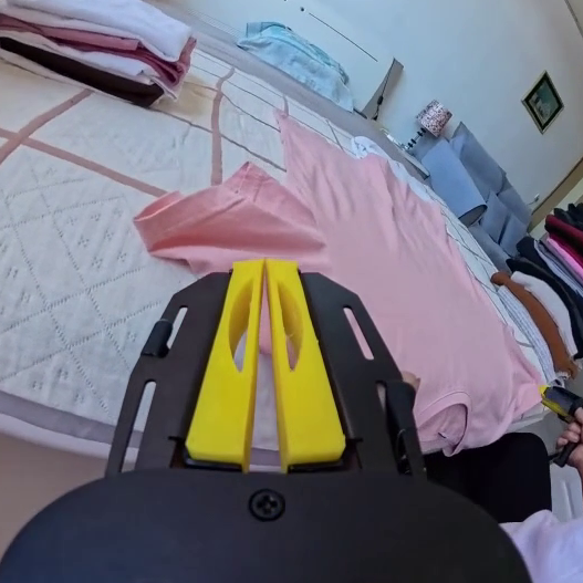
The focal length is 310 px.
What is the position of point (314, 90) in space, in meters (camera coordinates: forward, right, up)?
(1.507, 0.155, 1.109)

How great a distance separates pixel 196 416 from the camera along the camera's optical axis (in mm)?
68

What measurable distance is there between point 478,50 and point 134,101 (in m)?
2.87

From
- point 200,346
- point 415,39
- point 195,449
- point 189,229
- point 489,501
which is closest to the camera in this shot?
point 195,449

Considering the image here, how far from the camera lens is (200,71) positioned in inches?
21.91

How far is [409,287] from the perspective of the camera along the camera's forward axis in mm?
403

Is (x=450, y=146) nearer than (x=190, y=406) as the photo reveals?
No

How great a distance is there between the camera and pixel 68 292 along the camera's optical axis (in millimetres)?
149

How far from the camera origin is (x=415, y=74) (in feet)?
6.37

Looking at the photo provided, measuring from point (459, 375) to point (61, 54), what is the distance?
25.24 inches

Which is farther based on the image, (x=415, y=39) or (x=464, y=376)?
(x=415, y=39)

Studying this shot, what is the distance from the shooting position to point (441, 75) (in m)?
1.96

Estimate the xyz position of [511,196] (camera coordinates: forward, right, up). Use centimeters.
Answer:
(266.4, 228.3, 91.2)

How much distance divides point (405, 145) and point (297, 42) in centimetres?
123.6

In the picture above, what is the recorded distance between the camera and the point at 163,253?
195mm

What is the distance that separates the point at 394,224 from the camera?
535mm

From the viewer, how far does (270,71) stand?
118.6cm

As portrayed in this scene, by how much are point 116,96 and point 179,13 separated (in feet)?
5.24

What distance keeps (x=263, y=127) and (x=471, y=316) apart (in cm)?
48.8

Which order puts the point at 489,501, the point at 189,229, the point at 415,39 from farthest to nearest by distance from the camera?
the point at 415,39
the point at 489,501
the point at 189,229

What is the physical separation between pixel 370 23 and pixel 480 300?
2.16m

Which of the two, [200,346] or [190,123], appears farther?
[190,123]

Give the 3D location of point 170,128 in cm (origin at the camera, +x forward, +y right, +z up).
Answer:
(31.2, -13.7, 18.9)
